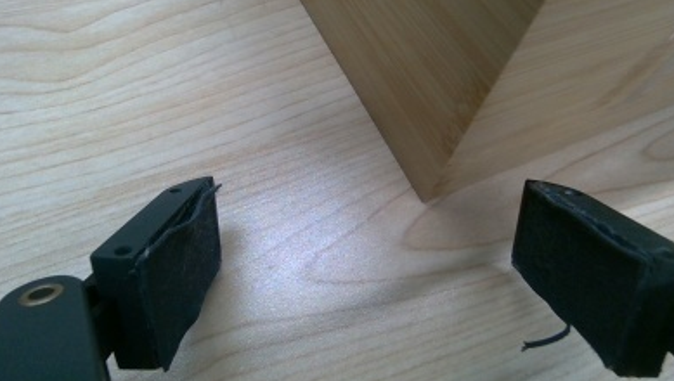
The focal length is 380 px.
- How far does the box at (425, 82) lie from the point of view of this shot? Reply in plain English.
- 8.9 cm, roughly.
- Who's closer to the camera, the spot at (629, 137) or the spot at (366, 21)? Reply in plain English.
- The spot at (366, 21) is closest.
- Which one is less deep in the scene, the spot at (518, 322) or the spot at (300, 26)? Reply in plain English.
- Pretty sure it's the spot at (518, 322).
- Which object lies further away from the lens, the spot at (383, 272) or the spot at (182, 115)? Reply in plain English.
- The more distant is the spot at (182, 115).
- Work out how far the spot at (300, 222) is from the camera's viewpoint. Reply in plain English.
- Its depth is about 10.7 cm.
